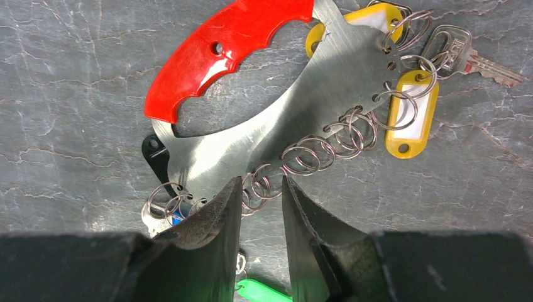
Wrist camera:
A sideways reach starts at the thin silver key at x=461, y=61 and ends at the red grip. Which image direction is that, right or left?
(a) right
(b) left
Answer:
(b)
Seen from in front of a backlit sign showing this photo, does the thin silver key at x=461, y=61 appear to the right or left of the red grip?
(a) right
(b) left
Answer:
(a)
